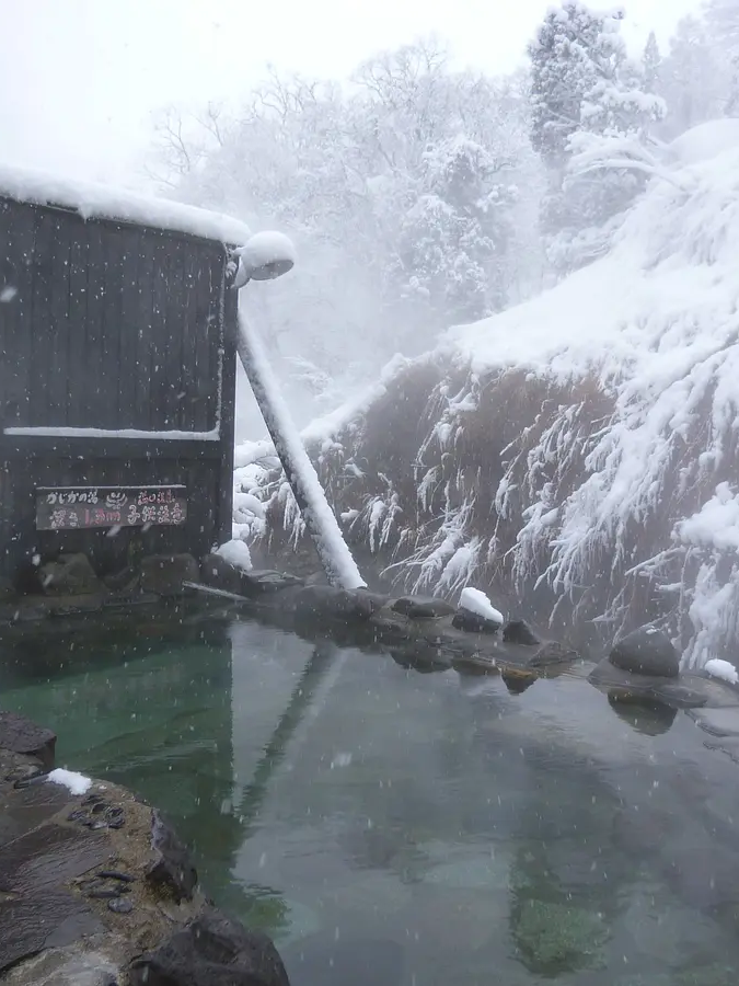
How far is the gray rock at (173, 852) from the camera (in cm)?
234.2
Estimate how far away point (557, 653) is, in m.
6.05
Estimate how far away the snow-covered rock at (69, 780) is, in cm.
285.5
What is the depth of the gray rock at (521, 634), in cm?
631.6
